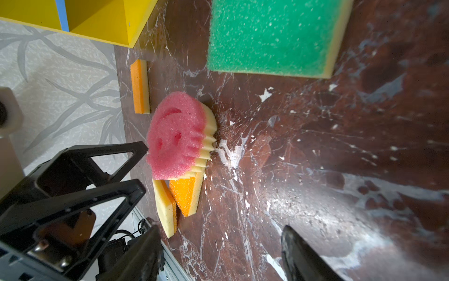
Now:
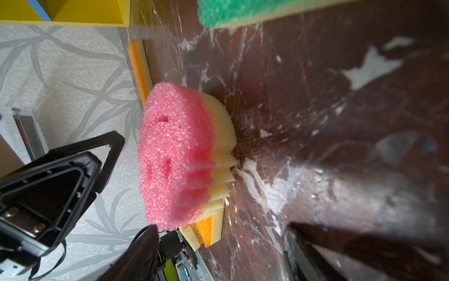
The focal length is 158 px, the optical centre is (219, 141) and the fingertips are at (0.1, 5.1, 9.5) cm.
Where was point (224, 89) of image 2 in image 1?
[212, 100]
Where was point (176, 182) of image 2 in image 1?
[185, 141]
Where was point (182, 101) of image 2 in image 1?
[192, 101]
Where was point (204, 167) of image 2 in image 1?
[200, 135]
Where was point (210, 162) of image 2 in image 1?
[203, 134]
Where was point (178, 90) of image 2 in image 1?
[189, 96]
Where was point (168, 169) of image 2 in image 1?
[177, 137]
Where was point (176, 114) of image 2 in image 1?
[187, 107]
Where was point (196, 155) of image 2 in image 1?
[197, 128]
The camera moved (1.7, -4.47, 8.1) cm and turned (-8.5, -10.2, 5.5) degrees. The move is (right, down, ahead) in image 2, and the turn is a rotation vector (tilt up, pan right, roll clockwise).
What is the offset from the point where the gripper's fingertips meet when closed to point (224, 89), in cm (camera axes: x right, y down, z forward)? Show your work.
Match in image 1: (212, 100)
Lens distortion: small, but non-square pixels can throw off triangulation
Depth by eye ≈ 11.3 cm
Right of the camera ≈ 0.4 cm
Down from the camera ≈ -3.5 cm
Offset = (right, down, depth) − fingertips = (0.4, -3.5, 11.3) − (0.1, 5.1, 9.5) = (0.3, -8.6, 1.8) cm
Is that point where the fingertips would close? no
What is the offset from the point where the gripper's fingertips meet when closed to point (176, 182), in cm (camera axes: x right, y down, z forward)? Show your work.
Match in image 1: (185, 141)
Lens distortion: small
Without the rotation = (185, 141) rotated by (8.5, 10.2, -5.5) degrees = (212, 120)
Parallax in y = 120 − 182 = -62 px
Pixels from centre = 120 − 141 = -21 px
Depth = (focal length × move down − pixels from centre × move ahead) ÷ parallax = (158 × (-4.47) − (-21) × 8.1) ÷ (-62) = (-706.26 − (-170.1)) ÷ (-62) = -536.16 ÷ (-62) = 8.6 cm
Right of the camera ≈ -2.3 cm
Down from the camera ≈ 2.1 cm
Offset = (right, down, depth) − fingertips = (-2.3, 2.1, 8.6) − (0.1, 5.1, 9.5) = (-2.4, -3.0, -0.9) cm
Is that point where the fingertips would close? no
